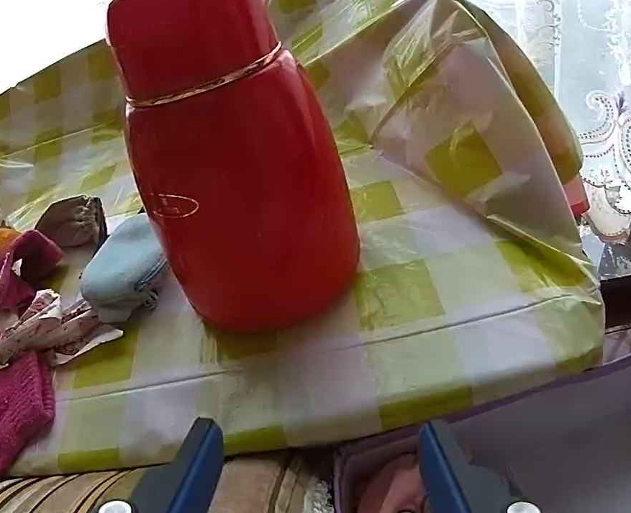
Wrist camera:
Operator: What's the distance from my viewpoint to pixel (190, 190), in cm?
Robot: 22.5 cm
Operator: What's the distance from my viewpoint to pixel (332, 477), in cm?
Robot: 24.6 cm
Operator: What's the distance from my viewpoint to pixel (124, 78), in cm?
Robot: 21.4 cm
Operator: What's the distance from my viewpoint to pixel (432, 121), in cm?
Robot: 36.7 cm
